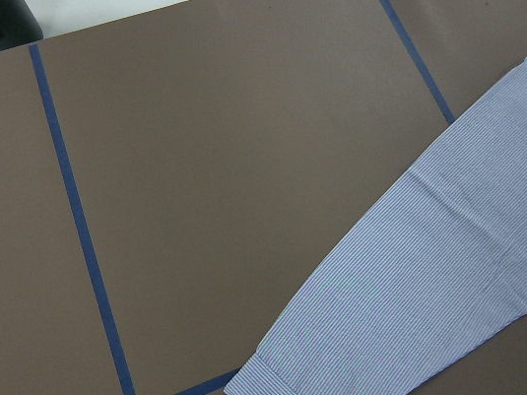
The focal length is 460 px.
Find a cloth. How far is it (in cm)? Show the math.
Pixel: (460, 250)
Edge pixels: (385, 194), (507, 324)
Size in pixels = √((507 − 385)² + (324 − 194)²) = 178 px
Physical size ≈ 16.7 cm
Distance = focal length × physical size / size in pixels = 460 × 16.7 / 178 = 43.2 cm
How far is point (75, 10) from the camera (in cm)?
62.1
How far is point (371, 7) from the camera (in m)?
0.54
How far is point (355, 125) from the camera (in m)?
0.49
